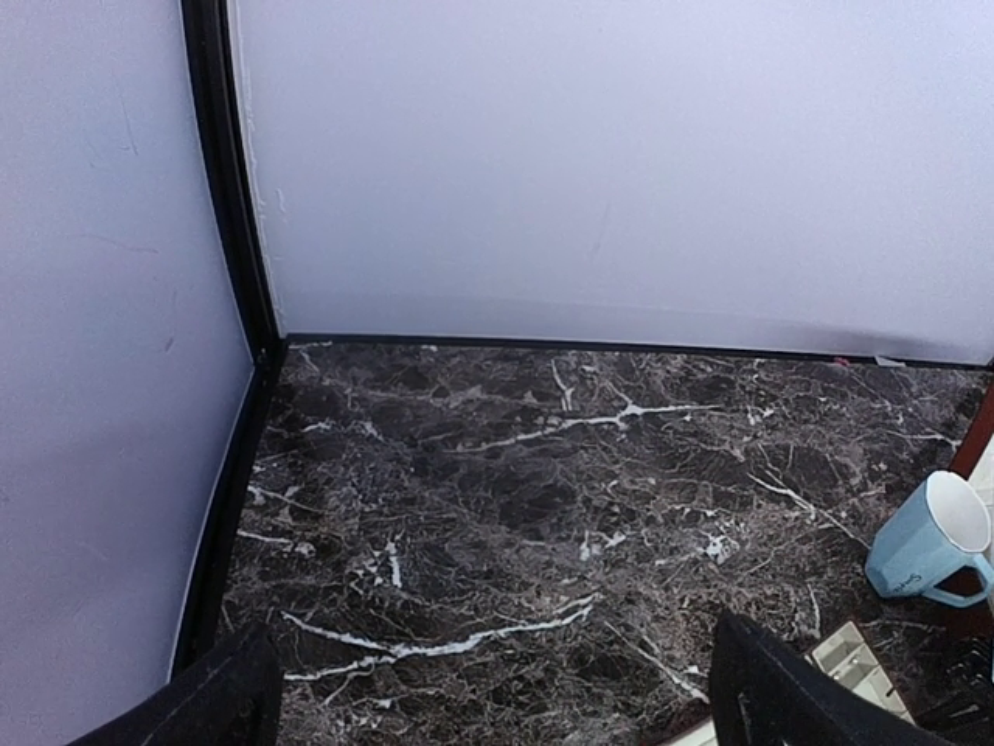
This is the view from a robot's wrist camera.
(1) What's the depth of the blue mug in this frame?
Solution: That's 29.4cm.
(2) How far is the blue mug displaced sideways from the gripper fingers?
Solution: It comes to 34.6cm to the right.
